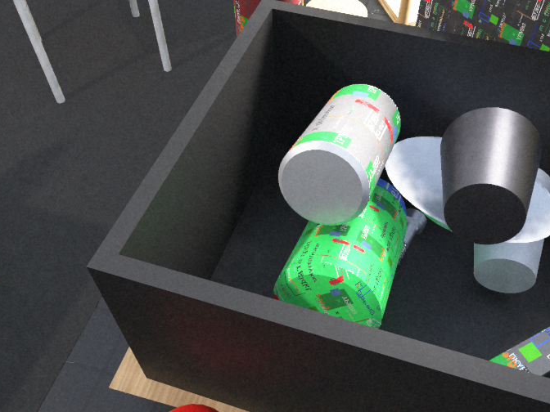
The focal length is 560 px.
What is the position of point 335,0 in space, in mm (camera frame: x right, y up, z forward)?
(87, 296, 802)

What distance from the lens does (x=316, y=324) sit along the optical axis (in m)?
0.30

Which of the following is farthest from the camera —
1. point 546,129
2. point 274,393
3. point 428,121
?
point 428,121

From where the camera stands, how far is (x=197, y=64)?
2.06m

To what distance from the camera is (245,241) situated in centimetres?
54.3

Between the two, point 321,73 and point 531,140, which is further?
point 321,73

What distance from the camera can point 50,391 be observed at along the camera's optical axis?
461mm

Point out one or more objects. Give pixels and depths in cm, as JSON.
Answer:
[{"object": "can", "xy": [340, 155], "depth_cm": 36.4}, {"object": "cup", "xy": [489, 173], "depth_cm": 36.3}, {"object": "jar", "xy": [348, 261], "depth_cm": 38.9}]

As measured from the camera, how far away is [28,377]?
4.389 ft

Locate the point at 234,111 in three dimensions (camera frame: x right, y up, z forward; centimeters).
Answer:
(-3.4, 7.9, 46.8)

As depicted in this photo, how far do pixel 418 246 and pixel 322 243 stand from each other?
16.5cm

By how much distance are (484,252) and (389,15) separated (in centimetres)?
44.2

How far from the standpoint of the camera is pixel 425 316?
48.8 centimetres

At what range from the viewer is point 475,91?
48.7 centimetres

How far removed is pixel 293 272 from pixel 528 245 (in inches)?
8.23

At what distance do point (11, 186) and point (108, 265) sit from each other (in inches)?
60.65

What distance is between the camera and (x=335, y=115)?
1.326 feet
